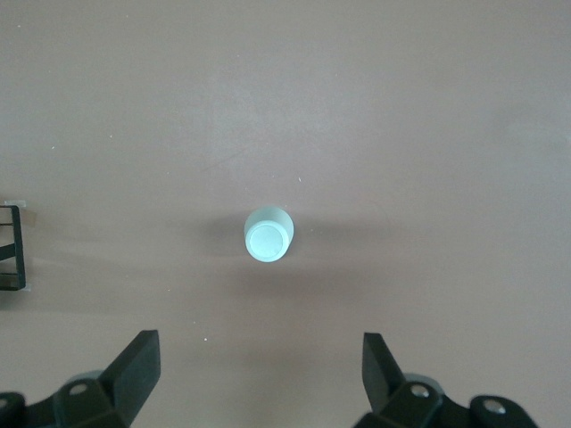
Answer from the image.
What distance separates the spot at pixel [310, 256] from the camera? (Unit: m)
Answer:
0.539
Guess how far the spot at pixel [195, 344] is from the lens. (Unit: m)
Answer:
0.557
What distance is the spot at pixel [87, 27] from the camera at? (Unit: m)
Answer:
0.484
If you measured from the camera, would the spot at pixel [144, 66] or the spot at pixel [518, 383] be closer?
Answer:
spot at pixel [144, 66]
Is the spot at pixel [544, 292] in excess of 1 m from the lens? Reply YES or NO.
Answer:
NO.
